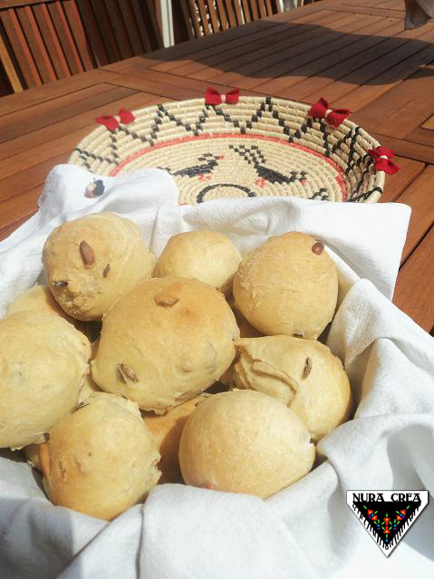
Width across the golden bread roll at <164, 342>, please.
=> 71 millimeters
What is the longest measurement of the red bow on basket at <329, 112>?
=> 36 millimeters
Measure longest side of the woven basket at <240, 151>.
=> 300 millimeters
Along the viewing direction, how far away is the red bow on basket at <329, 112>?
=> 609 millimeters
